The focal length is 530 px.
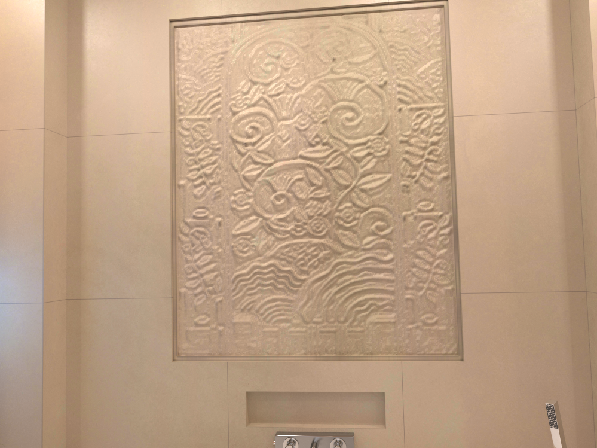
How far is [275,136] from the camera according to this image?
2.03 m

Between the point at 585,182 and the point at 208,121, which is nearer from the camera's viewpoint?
the point at 585,182

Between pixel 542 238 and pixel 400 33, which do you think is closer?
pixel 542 238

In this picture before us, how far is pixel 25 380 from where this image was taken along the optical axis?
6.25ft

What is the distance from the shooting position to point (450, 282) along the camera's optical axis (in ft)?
6.31

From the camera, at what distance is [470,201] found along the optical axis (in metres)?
1.90

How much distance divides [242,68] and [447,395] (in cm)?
144

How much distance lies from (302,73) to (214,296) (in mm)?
918

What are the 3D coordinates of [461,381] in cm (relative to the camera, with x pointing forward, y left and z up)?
(187, -58, -55)

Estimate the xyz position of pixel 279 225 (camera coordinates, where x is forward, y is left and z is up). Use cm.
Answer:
(201, 7, -1)

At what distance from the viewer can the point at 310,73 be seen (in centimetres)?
203

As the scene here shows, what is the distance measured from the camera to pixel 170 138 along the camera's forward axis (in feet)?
6.73

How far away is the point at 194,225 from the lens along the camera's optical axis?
2049mm

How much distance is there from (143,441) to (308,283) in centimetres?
86

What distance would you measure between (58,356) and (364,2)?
5.78 feet

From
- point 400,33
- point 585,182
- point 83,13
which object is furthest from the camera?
point 83,13

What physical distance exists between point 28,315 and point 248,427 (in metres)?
0.90

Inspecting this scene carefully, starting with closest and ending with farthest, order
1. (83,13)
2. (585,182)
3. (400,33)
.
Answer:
(585,182) < (400,33) < (83,13)

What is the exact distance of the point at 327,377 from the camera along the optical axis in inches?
75.9

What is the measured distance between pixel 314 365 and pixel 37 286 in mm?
1044

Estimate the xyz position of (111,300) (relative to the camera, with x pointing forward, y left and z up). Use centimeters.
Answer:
(204, 72, -29)

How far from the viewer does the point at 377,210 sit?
197 centimetres

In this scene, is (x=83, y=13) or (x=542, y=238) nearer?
(x=542, y=238)
